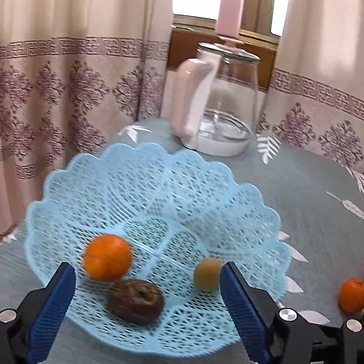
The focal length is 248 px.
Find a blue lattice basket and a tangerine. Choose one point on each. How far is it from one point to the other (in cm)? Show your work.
Blue lattice basket: pixel (108, 189), depth ≈ 25.5 cm
Tangerine: pixel (107, 257), depth ≈ 18.0 cm
Offset across the image ≈ 5.6 cm
Depth offset = 25.5 − 18.0 = 7.5 cm
Distance = √(offset across the image² + depth offset²) = √(5.6² + 7.5²) = 9.4 cm
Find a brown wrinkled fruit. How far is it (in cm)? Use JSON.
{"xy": [135, 302], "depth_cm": 15.8}
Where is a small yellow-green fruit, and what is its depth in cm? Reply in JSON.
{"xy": [206, 272], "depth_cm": 19.0}
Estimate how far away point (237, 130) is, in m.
0.43
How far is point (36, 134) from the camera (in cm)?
71.7
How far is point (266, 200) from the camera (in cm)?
31.9
